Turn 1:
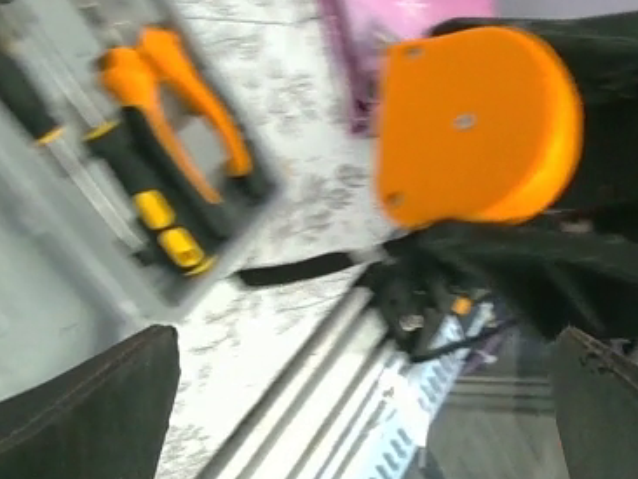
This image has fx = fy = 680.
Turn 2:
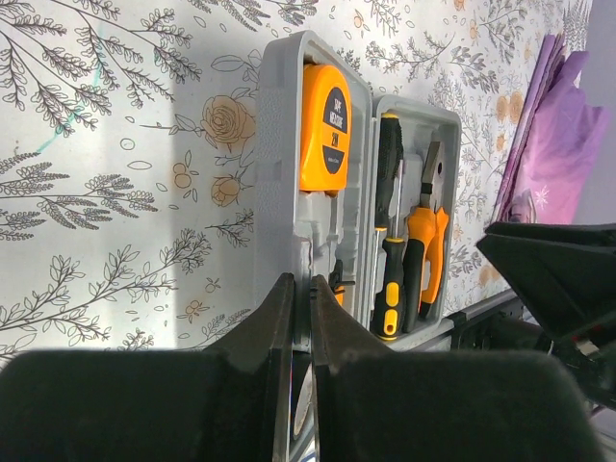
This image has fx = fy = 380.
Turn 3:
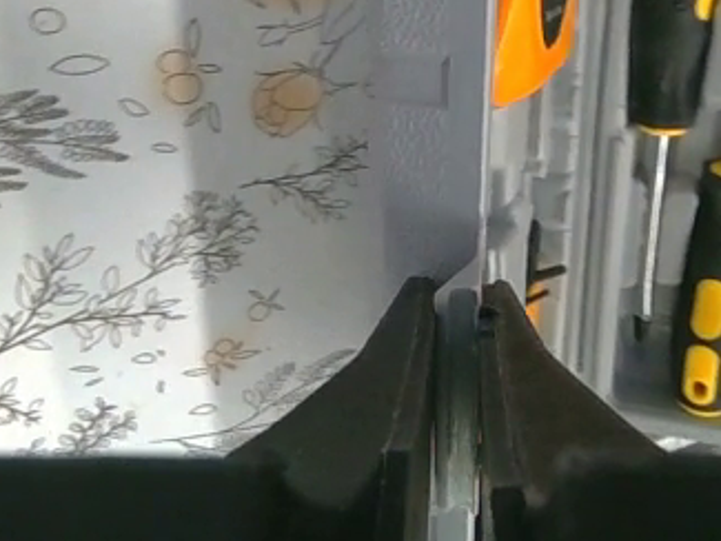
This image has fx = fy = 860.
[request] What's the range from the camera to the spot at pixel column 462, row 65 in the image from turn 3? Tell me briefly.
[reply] Depth: 128 millimeters.
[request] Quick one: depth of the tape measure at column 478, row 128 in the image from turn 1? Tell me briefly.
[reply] 185 millimeters or so.
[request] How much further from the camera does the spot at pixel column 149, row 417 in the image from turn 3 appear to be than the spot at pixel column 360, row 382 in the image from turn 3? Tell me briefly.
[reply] 140 millimeters more distance.
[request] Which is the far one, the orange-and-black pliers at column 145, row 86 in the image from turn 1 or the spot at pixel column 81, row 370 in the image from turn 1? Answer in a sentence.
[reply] The orange-and-black pliers at column 145, row 86 in the image from turn 1 sits farther back.
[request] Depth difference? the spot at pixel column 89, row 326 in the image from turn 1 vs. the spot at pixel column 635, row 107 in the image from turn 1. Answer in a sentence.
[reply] It's 91 millimeters farther away.
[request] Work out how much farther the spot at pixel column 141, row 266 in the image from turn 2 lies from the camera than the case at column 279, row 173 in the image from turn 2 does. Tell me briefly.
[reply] 44 millimeters behind.
